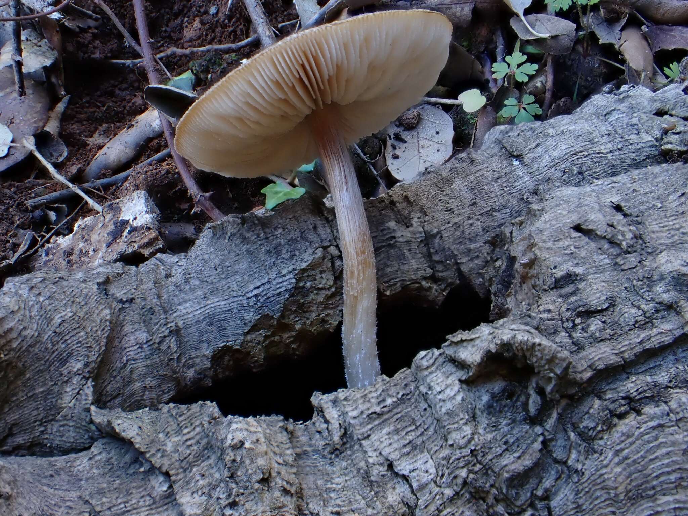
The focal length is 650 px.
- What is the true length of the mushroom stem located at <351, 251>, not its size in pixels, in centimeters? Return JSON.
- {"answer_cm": 6.0}
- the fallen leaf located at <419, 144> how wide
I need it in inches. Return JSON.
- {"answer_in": 0.7}
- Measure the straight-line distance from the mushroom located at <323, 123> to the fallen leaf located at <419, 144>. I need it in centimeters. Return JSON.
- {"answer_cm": 5.2}
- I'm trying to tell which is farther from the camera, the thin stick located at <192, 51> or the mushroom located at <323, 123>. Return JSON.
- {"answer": "thin stick"}
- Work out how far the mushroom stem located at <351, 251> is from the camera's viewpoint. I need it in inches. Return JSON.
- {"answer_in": 5.3}
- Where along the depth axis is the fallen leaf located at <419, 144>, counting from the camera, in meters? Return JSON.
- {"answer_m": 0.190}
